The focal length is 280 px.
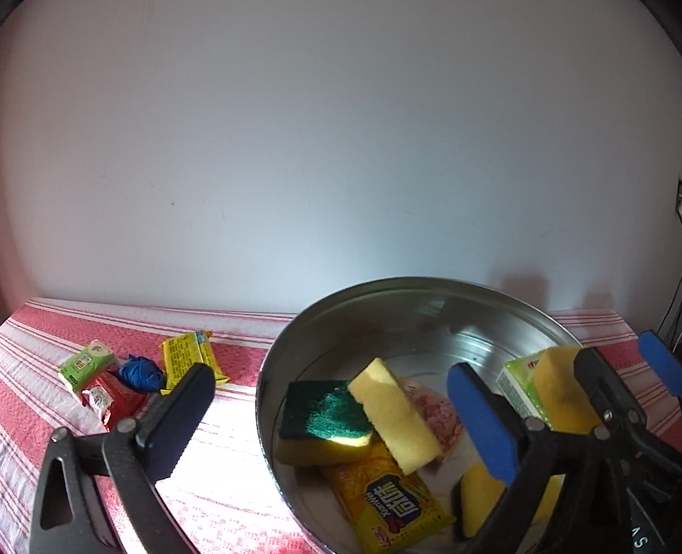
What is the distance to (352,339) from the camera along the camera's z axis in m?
0.25

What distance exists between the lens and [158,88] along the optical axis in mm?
211

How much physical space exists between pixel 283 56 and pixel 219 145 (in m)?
0.11

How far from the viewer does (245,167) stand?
259 mm

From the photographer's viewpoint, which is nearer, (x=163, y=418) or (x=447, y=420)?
(x=163, y=418)

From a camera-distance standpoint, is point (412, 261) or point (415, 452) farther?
point (412, 261)

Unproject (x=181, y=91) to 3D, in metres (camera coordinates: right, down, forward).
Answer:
(-0.166, -0.198, 0.215)

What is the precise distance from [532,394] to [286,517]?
182 mm

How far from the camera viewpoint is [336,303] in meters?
0.24

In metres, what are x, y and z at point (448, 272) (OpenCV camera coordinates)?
(0.119, -0.005, 0.297)

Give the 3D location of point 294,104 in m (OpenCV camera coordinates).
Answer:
(-0.041, -0.159, 0.223)

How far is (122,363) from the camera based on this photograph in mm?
212

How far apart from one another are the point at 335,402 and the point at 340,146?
0.21 meters

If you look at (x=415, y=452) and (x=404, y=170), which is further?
(x=404, y=170)

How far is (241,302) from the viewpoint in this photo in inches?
13.45

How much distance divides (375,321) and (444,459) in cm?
13.9

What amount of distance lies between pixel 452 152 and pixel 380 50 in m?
0.12

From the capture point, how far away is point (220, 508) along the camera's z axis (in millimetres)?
129

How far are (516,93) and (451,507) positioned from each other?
34.9 cm

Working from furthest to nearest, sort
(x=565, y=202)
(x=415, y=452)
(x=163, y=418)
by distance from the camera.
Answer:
(x=565, y=202) → (x=415, y=452) → (x=163, y=418)

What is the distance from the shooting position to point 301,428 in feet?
0.48

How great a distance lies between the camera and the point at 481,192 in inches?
9.70

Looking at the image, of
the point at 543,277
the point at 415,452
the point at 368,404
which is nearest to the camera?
the point at 415,452
